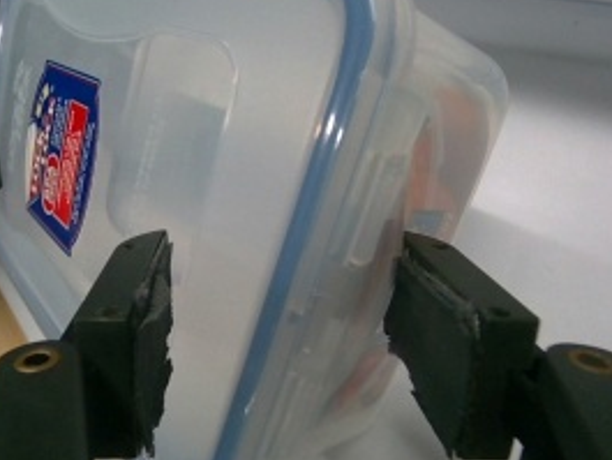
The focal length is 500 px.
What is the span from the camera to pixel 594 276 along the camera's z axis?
15.2 cm

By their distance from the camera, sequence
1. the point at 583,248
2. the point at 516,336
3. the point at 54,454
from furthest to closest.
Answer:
the point at 583,248, the point at 516,336, the point at 54,454

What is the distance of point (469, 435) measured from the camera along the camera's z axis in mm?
73

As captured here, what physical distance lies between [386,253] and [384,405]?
0.08m

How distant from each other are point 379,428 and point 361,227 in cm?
9.3

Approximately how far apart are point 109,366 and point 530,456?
0.186 ft

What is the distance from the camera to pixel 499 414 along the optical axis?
7.3 cm

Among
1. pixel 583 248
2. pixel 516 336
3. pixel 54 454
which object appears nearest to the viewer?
pixel 54 454

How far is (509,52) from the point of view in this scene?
0.20m

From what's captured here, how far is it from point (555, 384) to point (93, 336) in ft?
0.19

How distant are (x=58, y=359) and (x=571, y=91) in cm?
18.1

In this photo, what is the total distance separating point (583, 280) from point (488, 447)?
3.76 inches

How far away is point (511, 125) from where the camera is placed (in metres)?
0.18

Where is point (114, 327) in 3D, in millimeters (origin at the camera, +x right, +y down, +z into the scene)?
(-26, 13, 64)

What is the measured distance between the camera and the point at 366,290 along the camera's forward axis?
0.313ft

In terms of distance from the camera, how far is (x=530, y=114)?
0.18m

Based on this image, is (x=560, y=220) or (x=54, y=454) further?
(x=560, y=220)

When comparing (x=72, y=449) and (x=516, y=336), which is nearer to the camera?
(x=72, y=449)

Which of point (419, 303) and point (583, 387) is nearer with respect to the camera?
point (583, 387)

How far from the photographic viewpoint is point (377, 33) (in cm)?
7.8

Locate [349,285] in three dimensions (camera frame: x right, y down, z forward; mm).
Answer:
(7, 10, 91)

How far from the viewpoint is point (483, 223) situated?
0.566 ft

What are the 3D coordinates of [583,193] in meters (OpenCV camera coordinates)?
(0.083, -0.011, 0.164)
